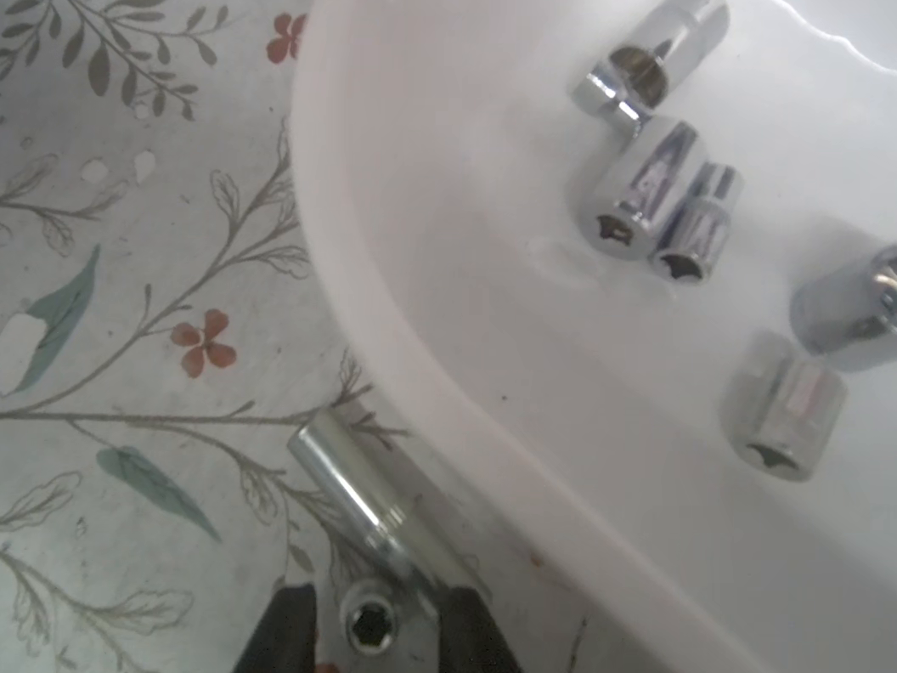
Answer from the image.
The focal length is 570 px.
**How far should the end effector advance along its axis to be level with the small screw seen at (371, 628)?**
1.1 cm

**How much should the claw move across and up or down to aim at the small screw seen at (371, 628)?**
0.1 cm to the left; 1.6 cm down

